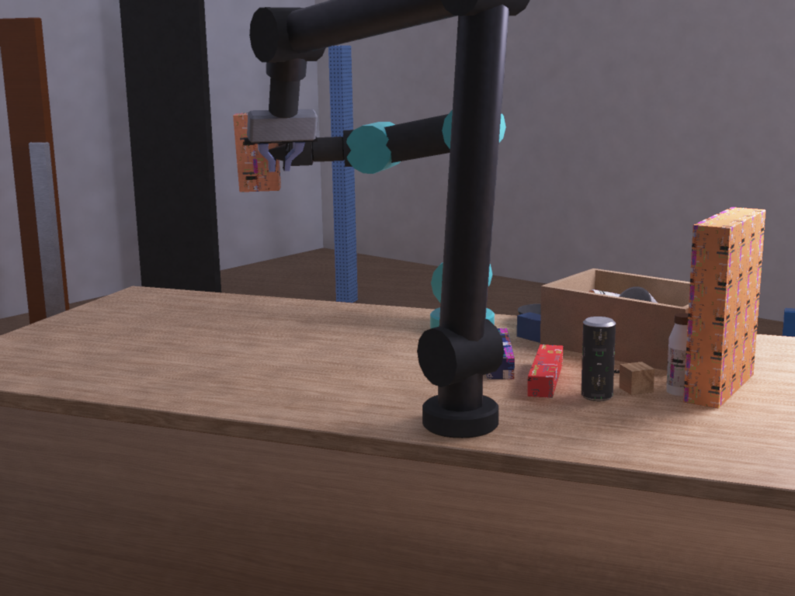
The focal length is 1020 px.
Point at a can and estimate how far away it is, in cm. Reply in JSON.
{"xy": [598, 358], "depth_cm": 166.7}
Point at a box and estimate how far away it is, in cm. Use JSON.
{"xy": [529, 327], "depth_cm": 203.9}
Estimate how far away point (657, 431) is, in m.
1.556
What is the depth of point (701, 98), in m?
4.445
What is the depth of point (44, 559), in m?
2.438
